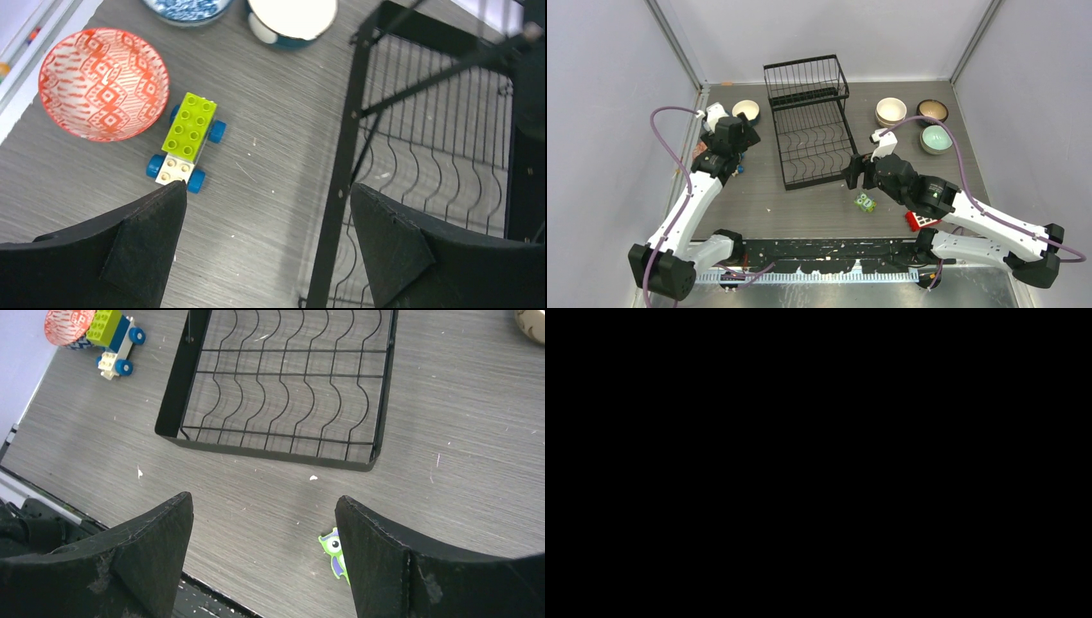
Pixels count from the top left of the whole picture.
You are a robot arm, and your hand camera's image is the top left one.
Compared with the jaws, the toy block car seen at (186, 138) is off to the left.
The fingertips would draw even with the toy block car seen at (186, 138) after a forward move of 0.106m.
